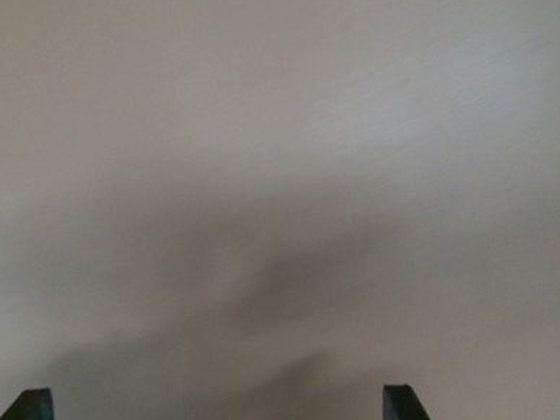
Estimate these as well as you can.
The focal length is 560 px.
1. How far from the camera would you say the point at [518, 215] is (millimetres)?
201 mm
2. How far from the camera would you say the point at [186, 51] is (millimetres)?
208 mm
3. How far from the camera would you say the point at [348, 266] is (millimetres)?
209 mm
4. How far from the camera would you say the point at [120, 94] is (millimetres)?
211 mm
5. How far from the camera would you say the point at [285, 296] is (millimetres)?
212 mm
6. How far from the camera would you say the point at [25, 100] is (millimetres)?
215 mm
